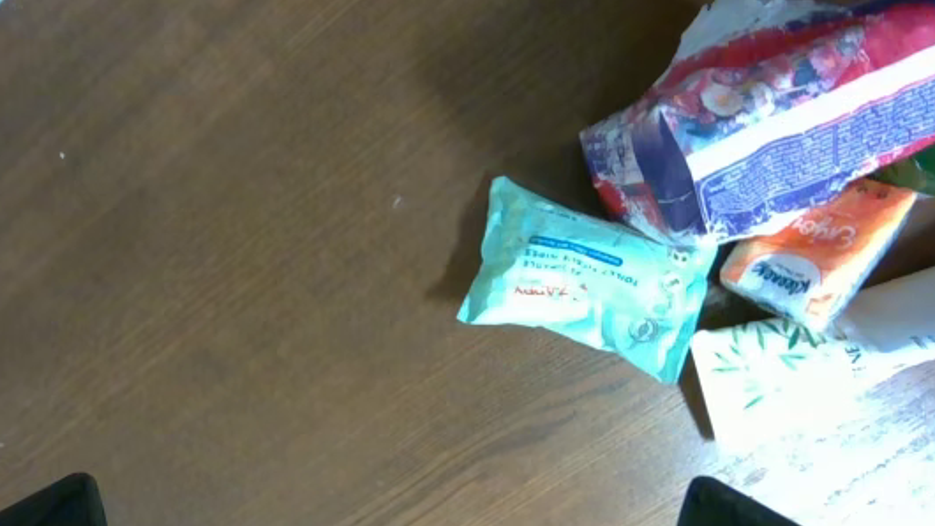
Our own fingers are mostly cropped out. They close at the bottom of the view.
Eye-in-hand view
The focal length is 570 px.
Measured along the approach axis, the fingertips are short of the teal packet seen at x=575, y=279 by 8.3 inches.
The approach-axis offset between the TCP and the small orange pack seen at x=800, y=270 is 7.5 inches.
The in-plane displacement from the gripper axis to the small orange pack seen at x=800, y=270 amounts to 8.0 inches to the right and 1.3 inches down.
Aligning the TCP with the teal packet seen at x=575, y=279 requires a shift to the right.
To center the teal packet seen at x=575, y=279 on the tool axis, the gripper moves 3.9 inches to the right and 1.8 inches down.
